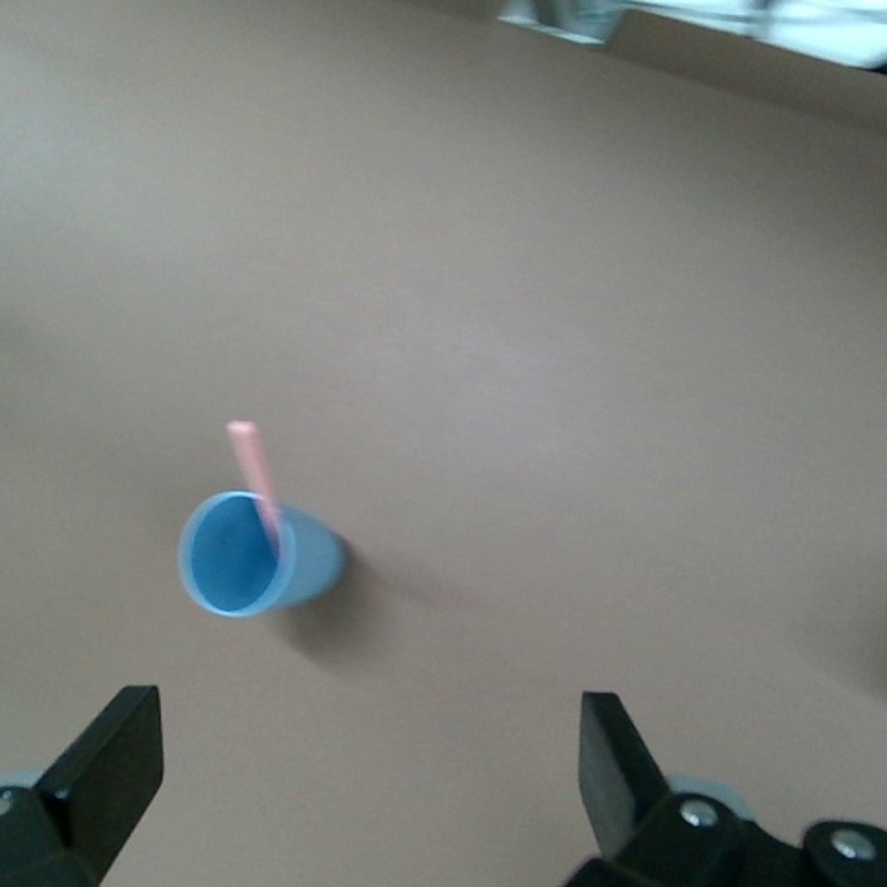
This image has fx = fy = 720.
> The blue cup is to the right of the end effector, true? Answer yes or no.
No.
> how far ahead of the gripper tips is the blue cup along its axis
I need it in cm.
The fingertips would come level with the blue cup after a forward move of 32.0 cm.
